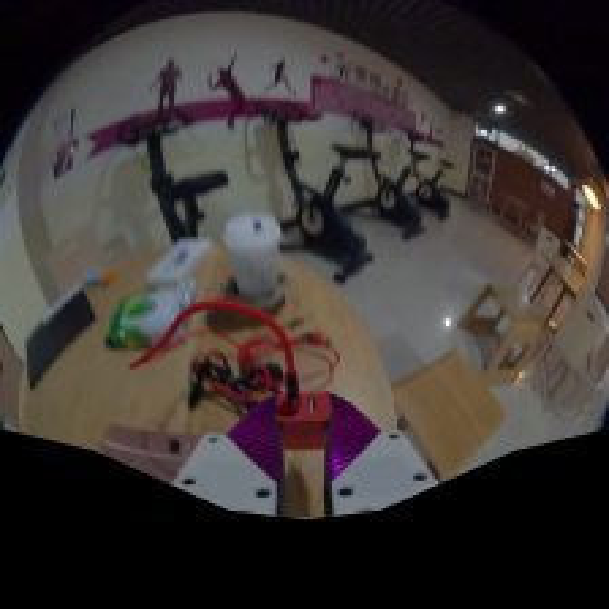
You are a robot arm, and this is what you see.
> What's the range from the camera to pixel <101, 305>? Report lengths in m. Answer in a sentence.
Looking through the camera, pixel <101, 305> is about 0.42 meters away.
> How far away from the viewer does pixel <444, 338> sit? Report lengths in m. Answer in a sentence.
Pixel <444, 338> sits 1.41 meters from the camera.
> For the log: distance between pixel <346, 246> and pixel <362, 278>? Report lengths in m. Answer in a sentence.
The Euclidean distance from pixel <346, 246> to pixel <362, 278> measures 0.30 meters.
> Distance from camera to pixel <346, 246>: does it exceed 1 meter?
yes
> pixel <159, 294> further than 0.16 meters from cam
yes
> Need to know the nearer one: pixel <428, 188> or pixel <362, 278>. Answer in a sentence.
In the comparison between pixel <428, 188> and pixel <362, 278>, the closer to the camera is pixel <362, 278>.
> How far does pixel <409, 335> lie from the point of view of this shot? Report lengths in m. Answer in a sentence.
Pixel <409, 335> is at a depth of 1.43 meters.
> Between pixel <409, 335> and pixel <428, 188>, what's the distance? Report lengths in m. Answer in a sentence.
Pixel <409, 335> and pixel <428, 188> sit about 3.19 meters from each other.
